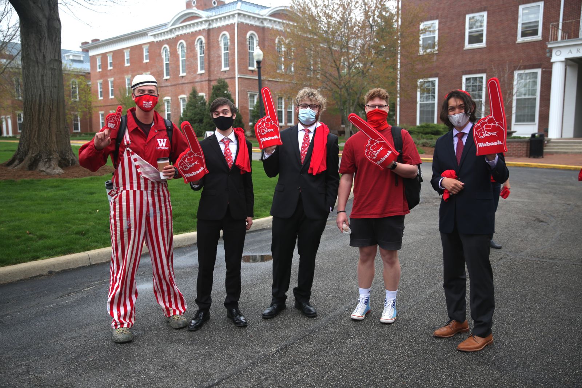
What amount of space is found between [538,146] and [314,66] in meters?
12.6

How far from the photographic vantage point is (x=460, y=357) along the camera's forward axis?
3578 millimetres

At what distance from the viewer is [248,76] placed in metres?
38.3

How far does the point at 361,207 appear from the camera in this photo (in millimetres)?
4277

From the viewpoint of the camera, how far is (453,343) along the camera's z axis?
384cm

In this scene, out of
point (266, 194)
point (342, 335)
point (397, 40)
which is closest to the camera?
point (342, 335)

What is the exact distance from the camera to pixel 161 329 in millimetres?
4195

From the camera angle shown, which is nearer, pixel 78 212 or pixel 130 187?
pixel 130 187

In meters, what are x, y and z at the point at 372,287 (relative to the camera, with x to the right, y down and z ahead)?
(0.93, 1.07, 5.22)

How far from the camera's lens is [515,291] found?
5.01 meters

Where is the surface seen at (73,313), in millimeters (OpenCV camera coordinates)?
(-2186, 1198, 4582)

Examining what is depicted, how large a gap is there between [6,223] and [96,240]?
1.81 meters

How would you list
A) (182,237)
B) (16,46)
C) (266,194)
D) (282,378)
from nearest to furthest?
(282,378) < (182,237) < (266,194) < (16,46)

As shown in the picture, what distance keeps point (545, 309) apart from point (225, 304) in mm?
3112

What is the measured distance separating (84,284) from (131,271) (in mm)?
1817

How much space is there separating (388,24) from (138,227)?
24778 mm

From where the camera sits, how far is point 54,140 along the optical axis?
1280 cm

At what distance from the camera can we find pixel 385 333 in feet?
13.2

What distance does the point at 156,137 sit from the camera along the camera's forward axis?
4.13m

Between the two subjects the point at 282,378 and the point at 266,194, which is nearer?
the point at 282,378

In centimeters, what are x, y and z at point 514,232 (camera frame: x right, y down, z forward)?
(388, 68, 793)

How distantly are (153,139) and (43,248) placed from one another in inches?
137

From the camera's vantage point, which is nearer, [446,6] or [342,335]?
[342,335]
